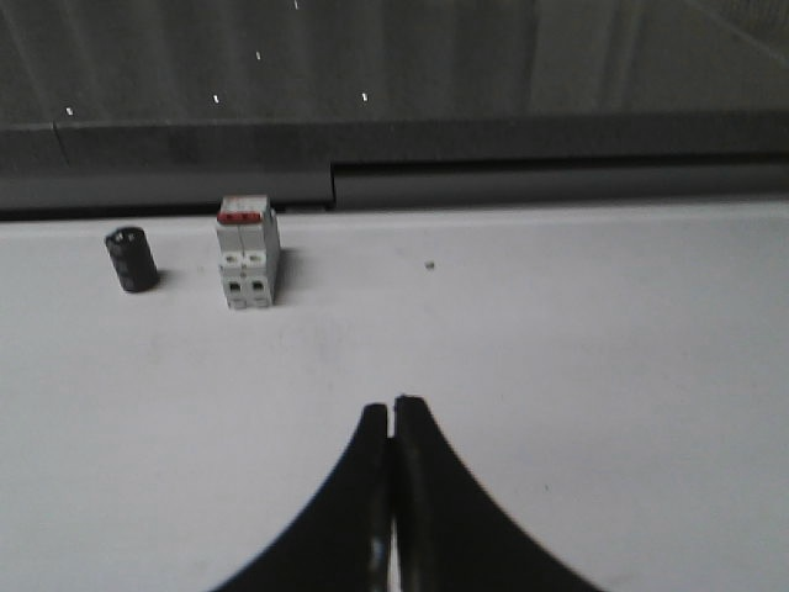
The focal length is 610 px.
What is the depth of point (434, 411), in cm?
39.8
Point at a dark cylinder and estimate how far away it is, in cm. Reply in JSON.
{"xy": [127, 246], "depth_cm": 47.1}
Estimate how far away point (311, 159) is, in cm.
54.0
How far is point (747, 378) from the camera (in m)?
0.418
